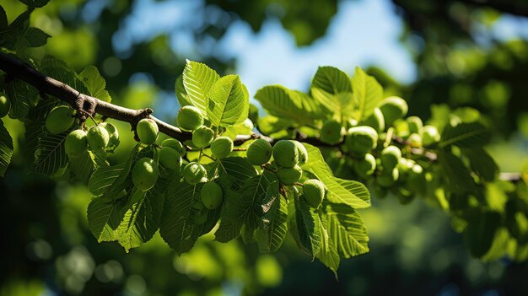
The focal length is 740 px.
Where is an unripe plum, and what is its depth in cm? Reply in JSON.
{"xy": [145, 174], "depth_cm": 65.1}
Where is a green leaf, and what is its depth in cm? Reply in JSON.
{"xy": [142, 216], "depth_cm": 70.3}
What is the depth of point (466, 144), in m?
0.936
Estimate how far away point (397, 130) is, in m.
0.973
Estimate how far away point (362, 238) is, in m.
0.776
